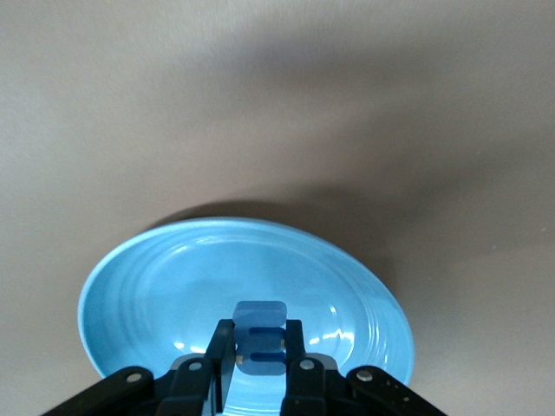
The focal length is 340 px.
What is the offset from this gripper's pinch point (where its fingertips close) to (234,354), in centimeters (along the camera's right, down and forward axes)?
(-1.0, 0.3, -1.2)

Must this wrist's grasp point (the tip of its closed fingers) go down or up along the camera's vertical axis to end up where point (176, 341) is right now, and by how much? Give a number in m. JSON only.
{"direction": "down", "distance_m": 0.027}

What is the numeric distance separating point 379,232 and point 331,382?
0.089 metres

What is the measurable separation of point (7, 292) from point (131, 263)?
117mm

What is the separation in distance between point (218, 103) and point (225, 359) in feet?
0.371

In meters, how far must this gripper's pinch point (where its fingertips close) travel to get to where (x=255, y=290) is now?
0.038

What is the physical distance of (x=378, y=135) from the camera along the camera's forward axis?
0.518 ft

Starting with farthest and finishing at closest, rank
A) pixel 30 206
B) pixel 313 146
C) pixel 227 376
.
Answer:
1. pixel 30 206
2. pixel 313 146
3. pixel 227 376

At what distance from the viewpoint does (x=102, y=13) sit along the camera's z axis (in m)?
0.145

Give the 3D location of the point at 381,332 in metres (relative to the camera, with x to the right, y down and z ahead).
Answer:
(0.058, 0.069, 0.193)

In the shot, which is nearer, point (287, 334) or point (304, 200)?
point (287, 334)

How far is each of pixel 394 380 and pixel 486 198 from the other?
10.8 cm

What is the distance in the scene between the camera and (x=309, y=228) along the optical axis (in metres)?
0.184

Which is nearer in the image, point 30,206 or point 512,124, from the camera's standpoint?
point 512,124

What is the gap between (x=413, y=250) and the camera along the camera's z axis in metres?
0.184

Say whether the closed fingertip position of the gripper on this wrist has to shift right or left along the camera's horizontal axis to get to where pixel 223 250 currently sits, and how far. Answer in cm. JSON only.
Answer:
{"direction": "left", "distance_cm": 2.1}

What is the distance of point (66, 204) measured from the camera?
193 mm

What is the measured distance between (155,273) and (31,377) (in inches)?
7.18

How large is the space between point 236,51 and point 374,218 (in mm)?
106

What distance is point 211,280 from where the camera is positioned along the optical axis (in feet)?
0.657

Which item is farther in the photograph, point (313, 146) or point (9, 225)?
point (9, 225)

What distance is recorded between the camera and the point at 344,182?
0.557 ft

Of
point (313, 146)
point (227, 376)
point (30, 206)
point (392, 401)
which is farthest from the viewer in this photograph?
point (30, 206)

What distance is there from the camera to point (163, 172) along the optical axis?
0.177 m

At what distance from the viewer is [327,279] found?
188 millimetres

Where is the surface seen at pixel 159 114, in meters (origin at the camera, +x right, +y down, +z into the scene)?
(-0.059, -0.047, 0.163)

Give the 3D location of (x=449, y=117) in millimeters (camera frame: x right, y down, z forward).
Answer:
(77, -43, 151)
